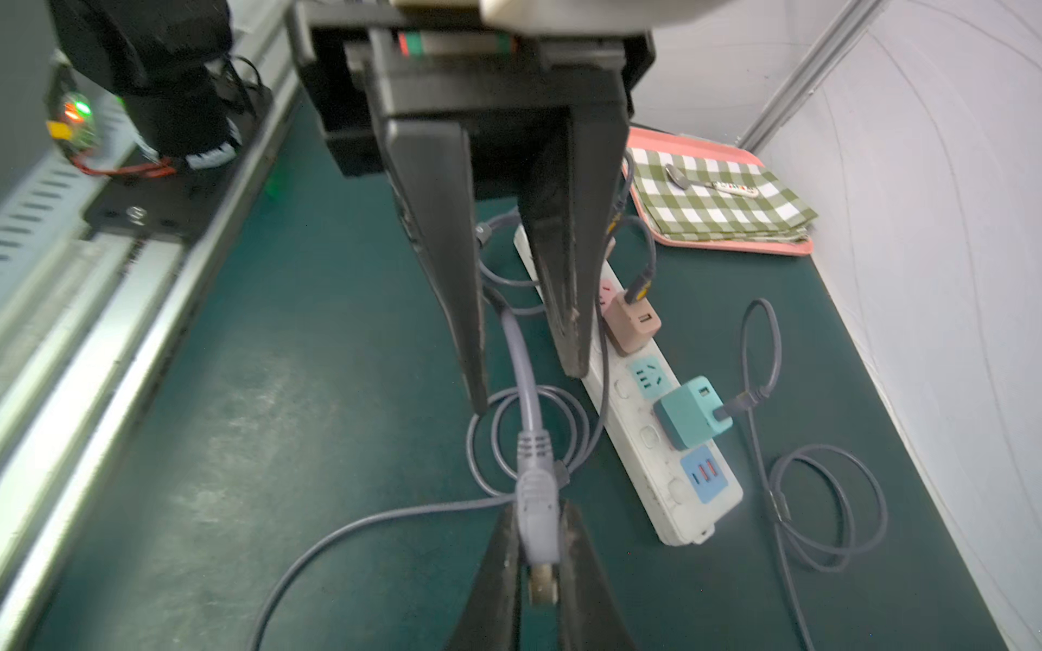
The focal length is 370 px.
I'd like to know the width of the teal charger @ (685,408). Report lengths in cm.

4.8

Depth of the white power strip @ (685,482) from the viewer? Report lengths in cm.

29.9

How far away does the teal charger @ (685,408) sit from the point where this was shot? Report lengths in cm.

28.6

